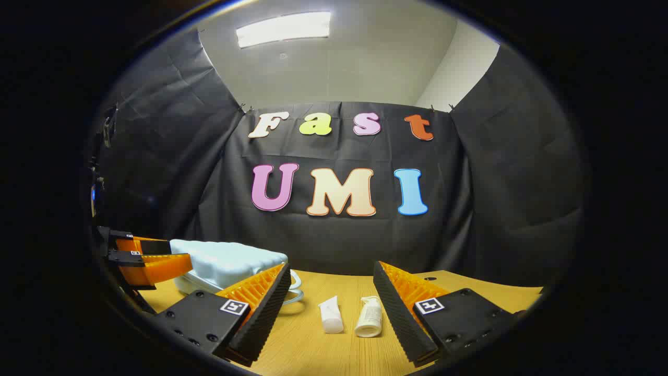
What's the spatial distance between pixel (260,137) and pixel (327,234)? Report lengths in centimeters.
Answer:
92.2 cm
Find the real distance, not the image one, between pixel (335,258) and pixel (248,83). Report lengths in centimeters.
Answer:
298.0 cm
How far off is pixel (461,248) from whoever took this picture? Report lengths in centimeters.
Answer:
68.6 cm
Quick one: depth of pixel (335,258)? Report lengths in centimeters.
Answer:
75.3 cm
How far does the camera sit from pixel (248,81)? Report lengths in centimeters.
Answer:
181.3 cm
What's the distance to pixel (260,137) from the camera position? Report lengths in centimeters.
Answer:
108.7 cm
